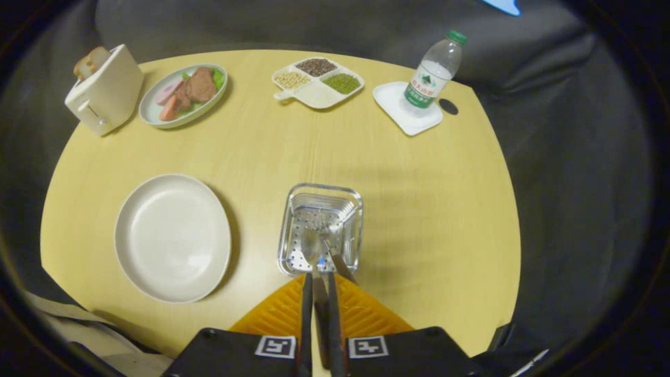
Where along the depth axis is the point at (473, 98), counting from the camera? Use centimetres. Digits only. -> 48.4
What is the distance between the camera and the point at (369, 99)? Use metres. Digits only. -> 0.423
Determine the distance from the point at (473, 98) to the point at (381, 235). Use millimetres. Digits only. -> 504
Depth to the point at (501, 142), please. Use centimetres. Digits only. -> 60.1
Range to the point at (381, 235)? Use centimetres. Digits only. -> 32.3
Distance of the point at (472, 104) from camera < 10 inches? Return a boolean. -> False
